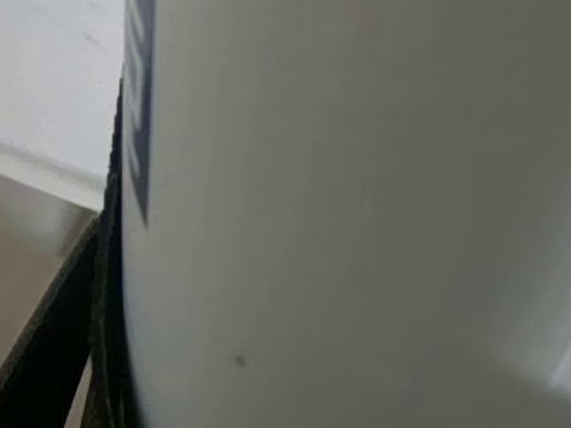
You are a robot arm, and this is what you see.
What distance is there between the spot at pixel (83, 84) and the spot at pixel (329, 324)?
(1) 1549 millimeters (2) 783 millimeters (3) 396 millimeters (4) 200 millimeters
4
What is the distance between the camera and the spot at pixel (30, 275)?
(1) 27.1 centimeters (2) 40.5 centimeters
1
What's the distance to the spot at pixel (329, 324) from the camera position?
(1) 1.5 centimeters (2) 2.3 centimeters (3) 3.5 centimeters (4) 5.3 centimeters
4
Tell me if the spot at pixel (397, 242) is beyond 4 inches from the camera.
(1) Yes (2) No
2
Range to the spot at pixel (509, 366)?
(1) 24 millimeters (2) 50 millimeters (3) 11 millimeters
2
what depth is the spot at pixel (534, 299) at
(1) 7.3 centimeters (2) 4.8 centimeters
2
